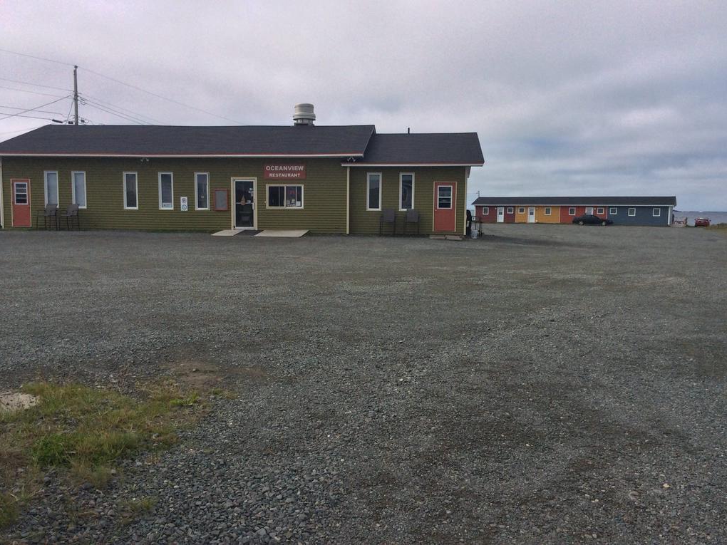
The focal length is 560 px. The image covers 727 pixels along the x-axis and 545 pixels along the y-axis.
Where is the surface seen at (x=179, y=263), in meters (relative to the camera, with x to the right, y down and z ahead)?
(-3.96, -0.20, 12.02)

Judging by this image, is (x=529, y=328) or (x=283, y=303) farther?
(x=283, y=303)

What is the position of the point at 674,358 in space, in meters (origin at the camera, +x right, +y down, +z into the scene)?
(2.94, 0.81, 5.26)

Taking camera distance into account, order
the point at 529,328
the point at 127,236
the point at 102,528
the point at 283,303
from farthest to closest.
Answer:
the point at 127,236
the point at 283,303
the point at 529,328
the point at 102,528

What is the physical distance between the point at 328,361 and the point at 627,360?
2780 millimetres

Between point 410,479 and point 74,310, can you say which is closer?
point 410,479

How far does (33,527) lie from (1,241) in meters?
17.2

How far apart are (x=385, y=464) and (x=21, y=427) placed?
219 centimetres

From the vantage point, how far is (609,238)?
27.1 meters

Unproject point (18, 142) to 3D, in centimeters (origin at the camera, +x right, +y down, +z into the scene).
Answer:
(-1448, -544, 2334)

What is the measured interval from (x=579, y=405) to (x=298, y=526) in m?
2.40

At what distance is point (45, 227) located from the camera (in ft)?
74.7

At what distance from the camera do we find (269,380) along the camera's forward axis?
446cm

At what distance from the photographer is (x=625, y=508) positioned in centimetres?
271

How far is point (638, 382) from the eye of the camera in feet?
15.0

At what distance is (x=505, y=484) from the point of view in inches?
115

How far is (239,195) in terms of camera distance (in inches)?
893

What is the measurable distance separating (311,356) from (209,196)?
1892 centimetres

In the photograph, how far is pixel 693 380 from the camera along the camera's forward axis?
4.62m

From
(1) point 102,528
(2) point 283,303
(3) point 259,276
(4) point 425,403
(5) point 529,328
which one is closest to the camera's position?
(1) point 102,528

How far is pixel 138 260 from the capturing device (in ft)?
40.6

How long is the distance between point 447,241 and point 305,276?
10685 millimetres

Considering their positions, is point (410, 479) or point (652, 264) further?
point (652, 264)
